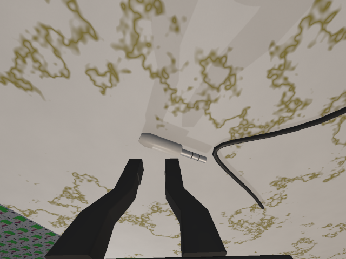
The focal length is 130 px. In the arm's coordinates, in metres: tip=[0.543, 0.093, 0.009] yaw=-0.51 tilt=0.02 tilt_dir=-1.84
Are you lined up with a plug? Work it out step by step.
Plug: pixel (168, 147)
Where the gripper would land: (156, 147)
Error right in the image: about 0.012 m
Error up in the image: about 0.010 m
Image right, in the arm's axes = (cos(yaw), sin(yaw)) = (cos(-0.51), sin(-0.51)) = (0.873, -0.488)
Image up, in the arm's axes = (-sin(yaw), cos(yaw)) = (0.488, 0.873)
Move = error right * image right + error up * image up = 0.012 * (0.873, -0.488) + 0.010 * (0.488, 0.873) = (0.015, 0.003) m
Goal = tip + move = (0.543, 0.093) + (0.015, 0.003) = (0.558, 0.096) m
Distance to move = sqrt(0.015^2 + 0.003^2) = 0.015 m
Lined up (within 0.02 m)? 0.015 < 0.02, so yes
